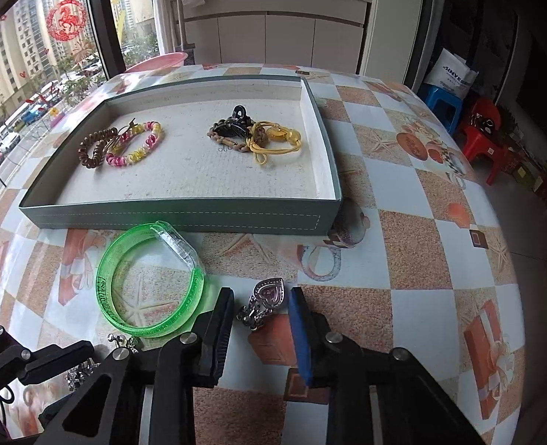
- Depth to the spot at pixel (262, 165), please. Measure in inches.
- 7.1 inches.
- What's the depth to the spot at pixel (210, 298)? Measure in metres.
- 0.124 metres.
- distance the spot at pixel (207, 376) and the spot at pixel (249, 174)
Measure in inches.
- 5.8 inches.
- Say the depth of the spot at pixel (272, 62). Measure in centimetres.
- 119.5 centimetres.
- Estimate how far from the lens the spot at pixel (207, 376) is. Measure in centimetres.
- 6.0 centimetres.
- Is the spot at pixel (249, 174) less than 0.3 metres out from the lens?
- Yes.
